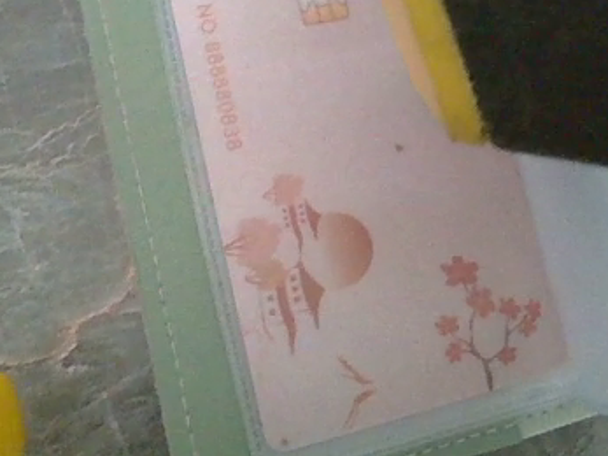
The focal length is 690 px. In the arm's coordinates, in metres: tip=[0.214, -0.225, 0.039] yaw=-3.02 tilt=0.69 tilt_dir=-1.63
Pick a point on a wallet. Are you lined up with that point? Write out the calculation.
Wallet: at (386, 300)
Spot straight below the gripper: (335, 371)
Error right in the image ≈ 0.010 m
Error up in the image ≈ 0.012 m
Image right, in the arm's axes = (cos(yaw), sin(yaw)) = (cos(-3.02), sin(-3.02)) = (-0.993, -0.121)
Image up, in the arm's axes = (-sin(yaw), cos(yaw)) = (0.121, -0.993)
Move = error right × image right + error up × image up = 0.010 × (-0.993, -0.121) + 0.012 × (0.121, -0.993) = (-0.008, -0.013) m
Goal = tip + move = (0.214, -0.225) + (-0.008, -0.013) = (0.206, -0.238) m
Length of the move = √((-0.008)² + (-0.013)²) = 0.015 m
Lined up (within 0.02 m)? 0.015 < 0.02, so yes
